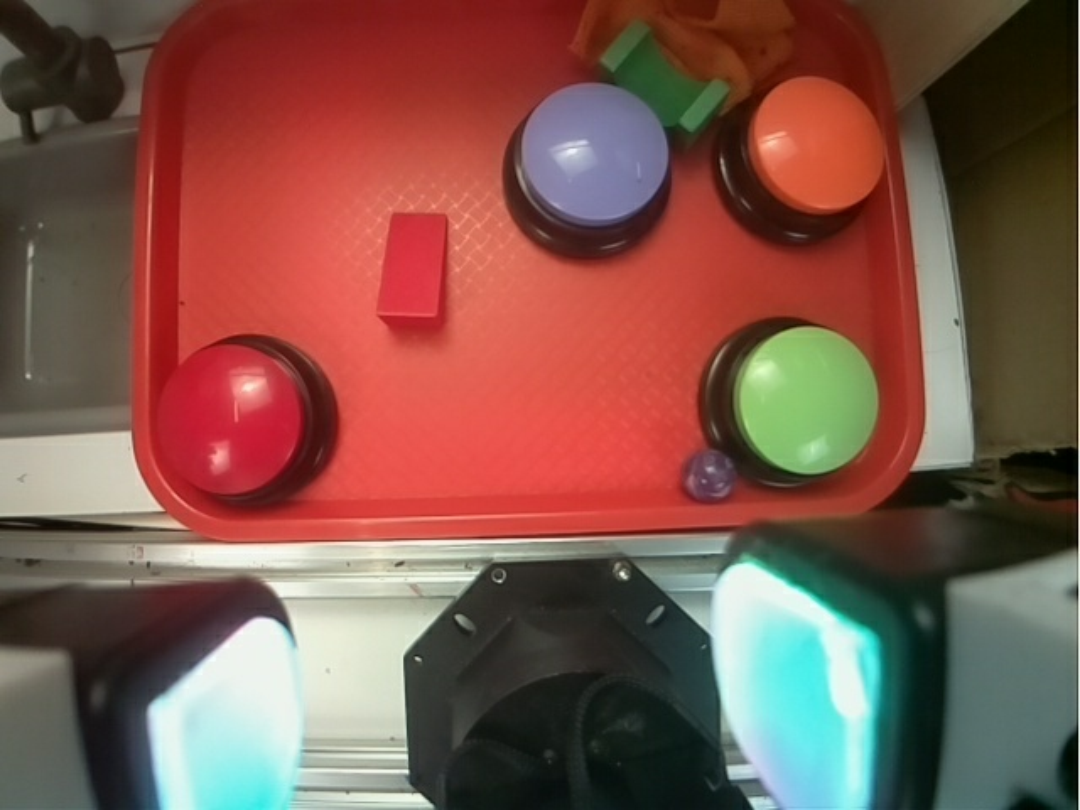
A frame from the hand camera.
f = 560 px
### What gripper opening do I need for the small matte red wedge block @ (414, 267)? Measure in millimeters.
31 mm.

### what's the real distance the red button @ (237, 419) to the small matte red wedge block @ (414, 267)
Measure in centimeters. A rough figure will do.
11 cm.

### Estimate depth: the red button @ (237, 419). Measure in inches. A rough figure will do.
10 in.

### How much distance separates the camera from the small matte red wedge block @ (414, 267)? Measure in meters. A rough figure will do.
0.27 m.

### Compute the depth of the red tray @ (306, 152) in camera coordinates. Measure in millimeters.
292 mm.

